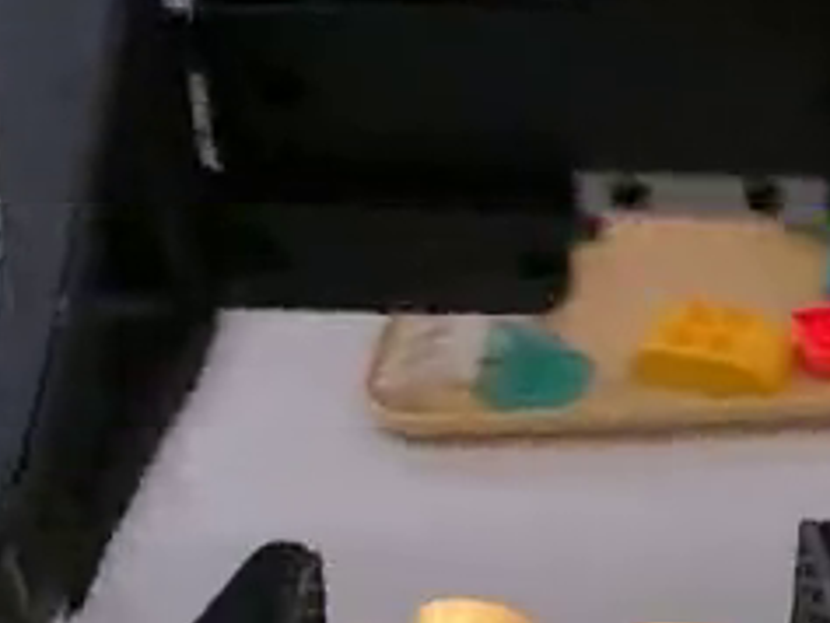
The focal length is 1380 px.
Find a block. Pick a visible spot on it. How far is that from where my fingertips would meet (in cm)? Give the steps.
Where the fingertips would meet: pixel (574, 610), depth: about 9.5 cm
Block: pixel (705, 351), depth: about 54.3 cm
Ahead = object depth - fingertip depth = 54.3 - 9.5 = 44.8 cm
Right of the fingertips: about 5.5 cm
Down from the fingertips: about 6.2 cm
Total distance = sqrt(ahead^2 + right^2 + down^2) = sqrt(44.8^2 + 5.5^2 + 6.2^2) = 45.6 cm
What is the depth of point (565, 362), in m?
0.57
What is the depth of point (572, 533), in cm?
49.9
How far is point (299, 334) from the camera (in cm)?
63.8
